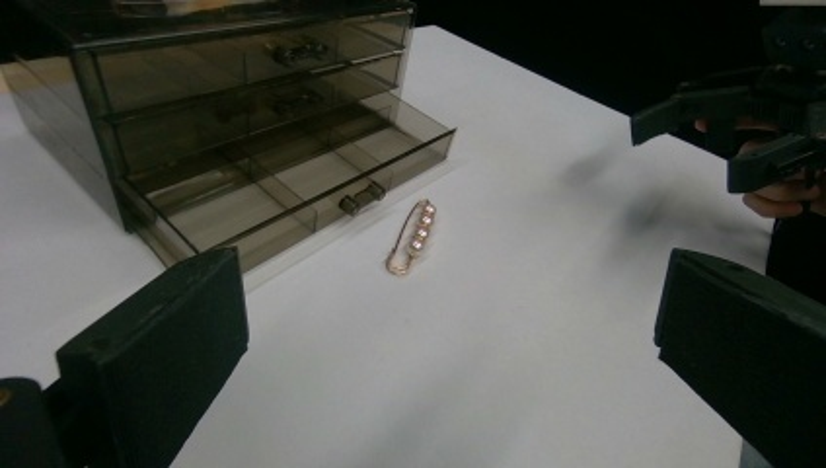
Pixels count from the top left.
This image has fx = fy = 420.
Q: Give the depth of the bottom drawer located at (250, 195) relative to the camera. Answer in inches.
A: 11.0 inches.
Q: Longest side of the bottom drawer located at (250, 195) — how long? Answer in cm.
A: 22.1 centimeters.
